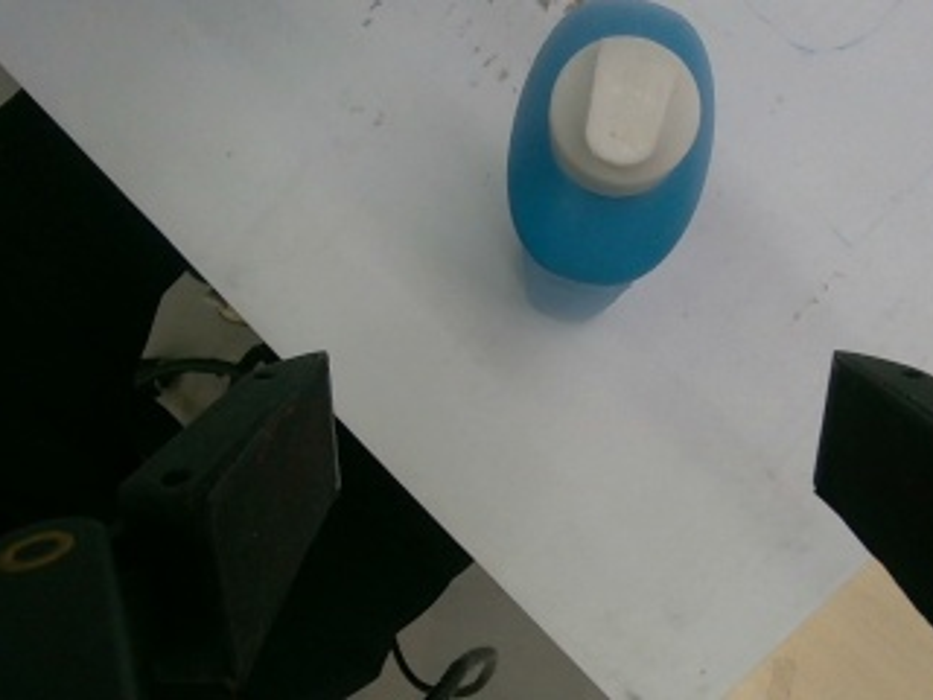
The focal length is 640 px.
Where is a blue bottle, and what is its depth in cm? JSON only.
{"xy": [613, 123], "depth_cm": 12.7}
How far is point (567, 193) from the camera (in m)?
0.15
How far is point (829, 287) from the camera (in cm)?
32.6
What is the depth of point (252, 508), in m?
0.07
